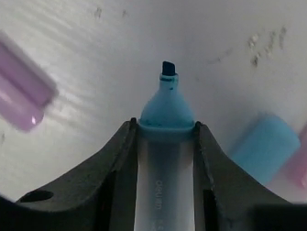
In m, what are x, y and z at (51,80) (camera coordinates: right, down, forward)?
(-0.050, -0.018, 0.181)

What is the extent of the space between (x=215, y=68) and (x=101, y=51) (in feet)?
0.190

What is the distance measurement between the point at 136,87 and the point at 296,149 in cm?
9.3

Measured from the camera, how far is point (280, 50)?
0.591ft

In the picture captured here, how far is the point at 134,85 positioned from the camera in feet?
0.602

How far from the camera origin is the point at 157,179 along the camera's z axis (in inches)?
5.81

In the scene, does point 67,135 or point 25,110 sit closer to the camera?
point 25,110

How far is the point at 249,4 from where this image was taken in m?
0.171

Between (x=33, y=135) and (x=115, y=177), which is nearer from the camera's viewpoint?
(x=115, y=177)

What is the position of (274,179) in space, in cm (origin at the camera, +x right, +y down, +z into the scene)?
(6.8, 3.6, 20.0)

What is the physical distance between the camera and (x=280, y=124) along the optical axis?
0.603 ft

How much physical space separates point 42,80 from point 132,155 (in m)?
0.084

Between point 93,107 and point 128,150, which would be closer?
point 128,150

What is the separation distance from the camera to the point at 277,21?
17.5 centimetres

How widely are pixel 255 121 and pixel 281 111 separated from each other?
0.62 inches

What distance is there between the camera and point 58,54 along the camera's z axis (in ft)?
0.578

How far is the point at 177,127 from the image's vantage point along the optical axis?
140 millimetres
